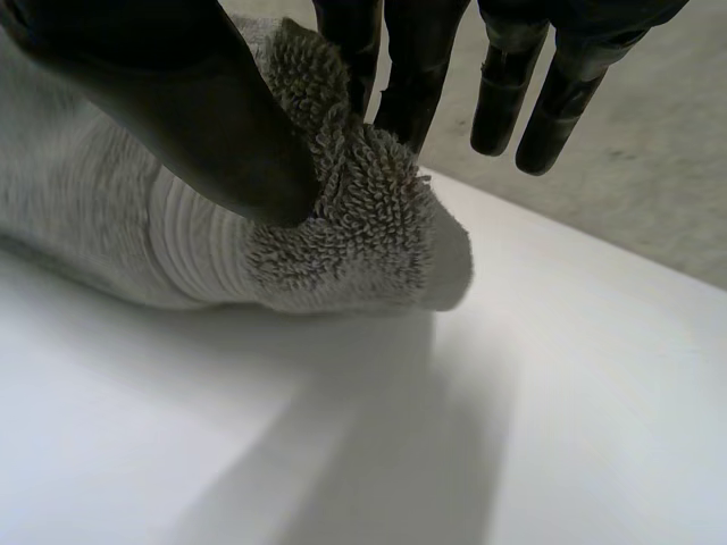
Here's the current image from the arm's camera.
The distance from the camera to the surface at column 717, row 203 comes out to 21 inches.
The camera is separated from the surface at column 469, row 169 by 25 inches.
Seen from the camera, the surface at column 486, row 210 lies at a depth of 23 inches.
The z-distance from the camera to the surface at column 586, row 143 is 22 inches.
From the look of it, the surface at column 682, row 164 is 21 inches from the camera.
The distance from the camera to the surface at column 481, row 223 is 21 inches.
